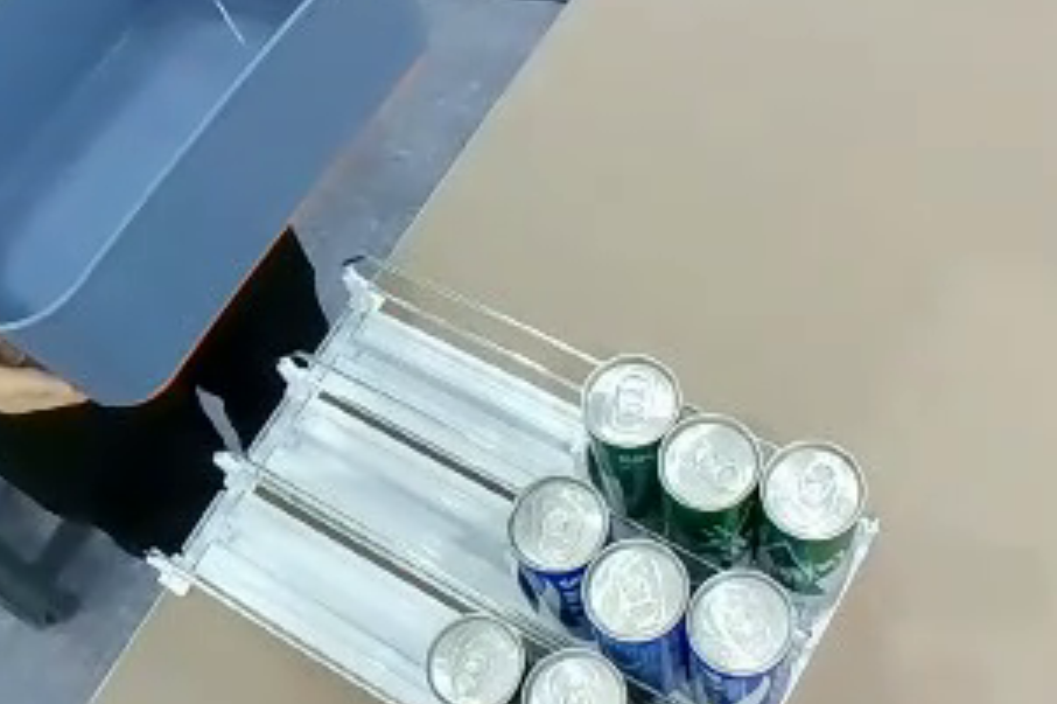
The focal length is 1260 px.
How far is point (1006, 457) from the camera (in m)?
0.716
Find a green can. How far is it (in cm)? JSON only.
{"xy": [813, 485], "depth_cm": 59.2}
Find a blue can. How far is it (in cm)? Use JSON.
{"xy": [743, 625], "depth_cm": 57.6}
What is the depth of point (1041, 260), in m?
0.753
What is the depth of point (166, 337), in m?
0.574
